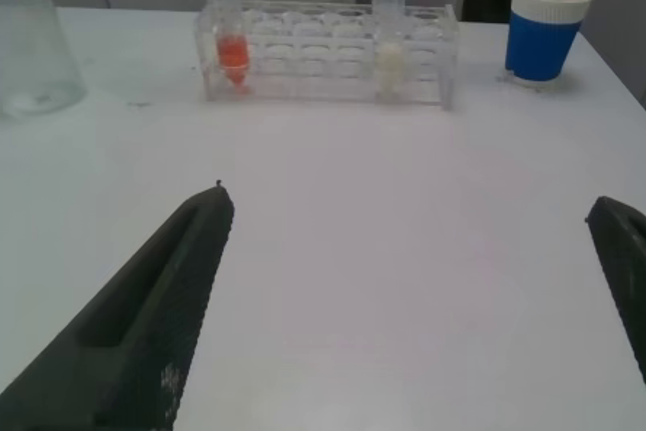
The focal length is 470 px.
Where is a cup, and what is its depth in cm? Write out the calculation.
Pixel: (550, 3)
Opposite edges: (510, 29), (573, 35)
Size in the image = √((573 − 510)² + (35 − 29)²) = 63 px
Actual size ≈ 6.1 cm
Distance from the camera = focal length × actual size / size in the image = 470 × 6.1 / 63 = 45.5 cm
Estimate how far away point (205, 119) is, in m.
0.430
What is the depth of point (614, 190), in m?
0.368
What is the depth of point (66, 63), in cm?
43.4
